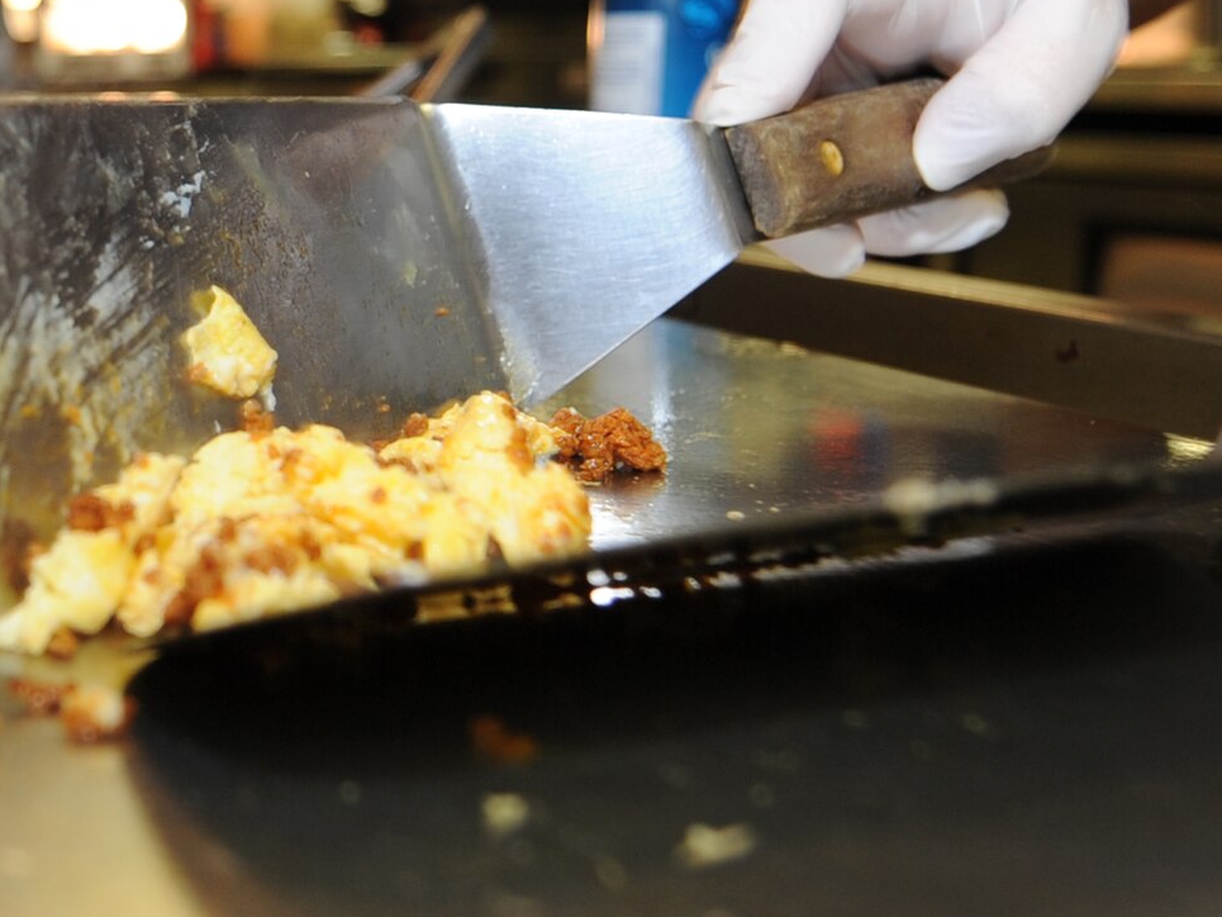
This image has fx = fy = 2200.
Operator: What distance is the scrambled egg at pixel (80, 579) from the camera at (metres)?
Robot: The scrambled egg at pixel (80, 579) sits about 0.479m away.
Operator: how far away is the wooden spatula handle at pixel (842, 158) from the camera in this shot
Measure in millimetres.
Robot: That's 635mm.
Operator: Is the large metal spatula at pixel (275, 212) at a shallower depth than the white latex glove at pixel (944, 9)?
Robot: Yes
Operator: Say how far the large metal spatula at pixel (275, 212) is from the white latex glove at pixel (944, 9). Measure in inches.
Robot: 9.9in
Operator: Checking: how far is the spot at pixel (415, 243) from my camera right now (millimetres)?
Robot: Roughly 609mm from the viewpoint.
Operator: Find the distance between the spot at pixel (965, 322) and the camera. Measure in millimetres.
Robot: The spot at pixel (965, 322) sits about 766mm away.
